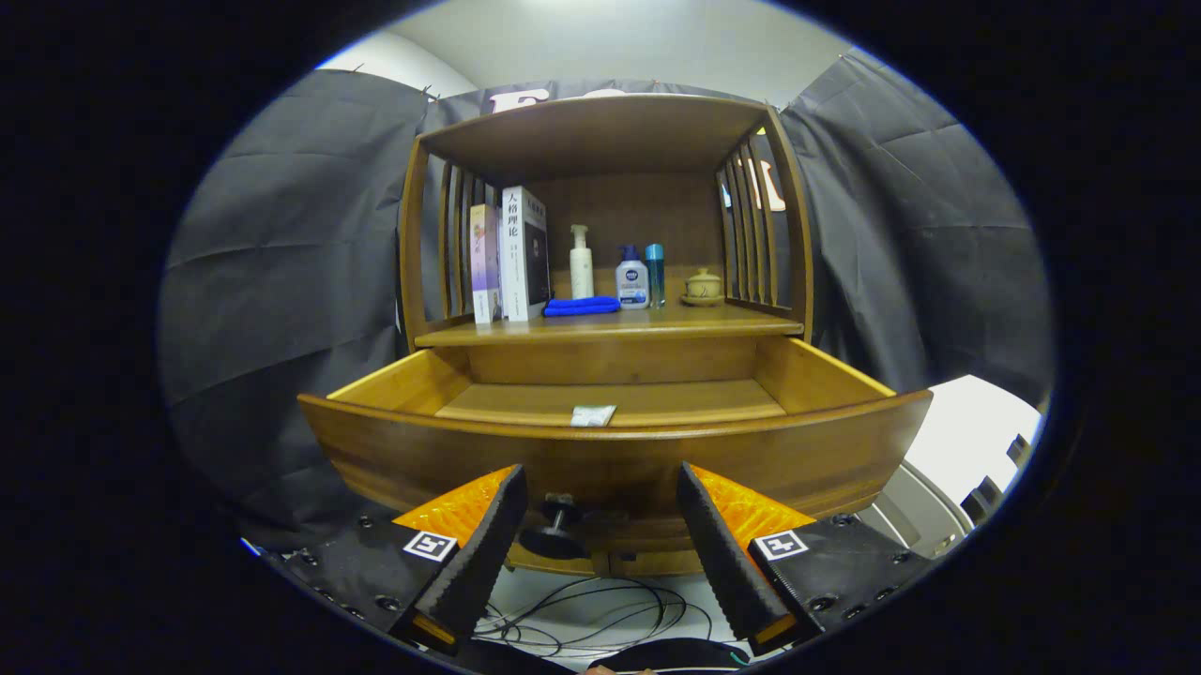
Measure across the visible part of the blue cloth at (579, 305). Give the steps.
Physical span ≈ 13.3 cm
Edges: (544, 308), (619, 303)
Apparent span = √((619 - 544)² + (308 - 303)²) = 75 px
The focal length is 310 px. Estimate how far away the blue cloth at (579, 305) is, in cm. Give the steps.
Depth = focal length × physical span / apparent span = 310 × 13.3 / 75 = 55.0 cm
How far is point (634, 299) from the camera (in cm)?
57.1
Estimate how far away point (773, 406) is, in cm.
36.4
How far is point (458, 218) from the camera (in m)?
0.465
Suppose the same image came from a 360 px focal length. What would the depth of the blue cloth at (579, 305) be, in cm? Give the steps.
Depth = focal length × physical span / apparent span = 360 × 13.3 / 75 = 63.8 cm
